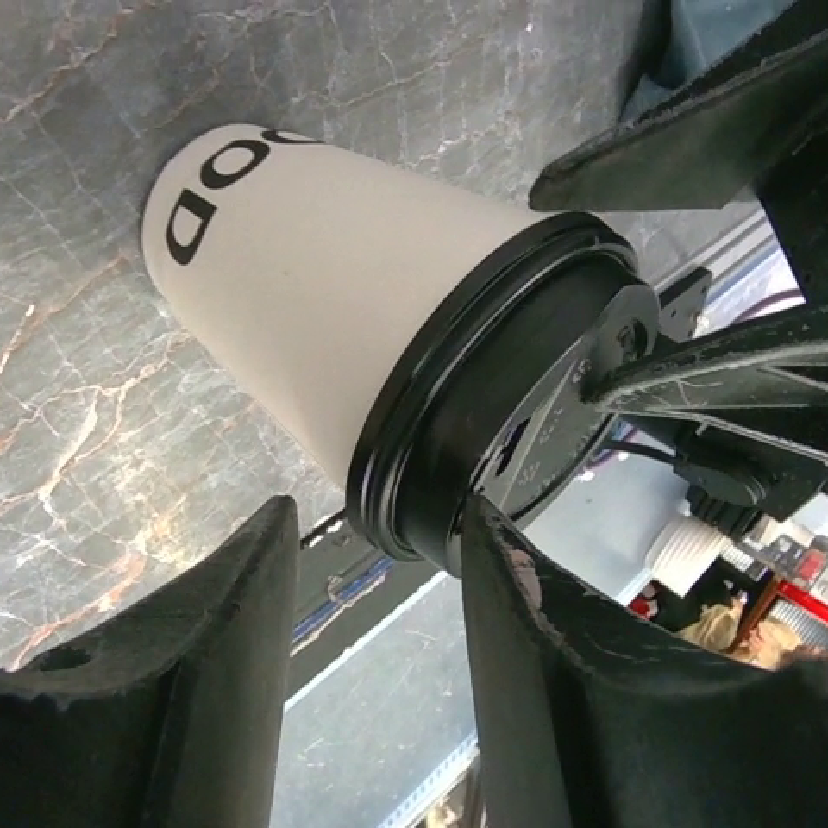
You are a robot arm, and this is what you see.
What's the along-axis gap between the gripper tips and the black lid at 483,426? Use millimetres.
7

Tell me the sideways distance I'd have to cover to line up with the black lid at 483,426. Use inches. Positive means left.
-0.8

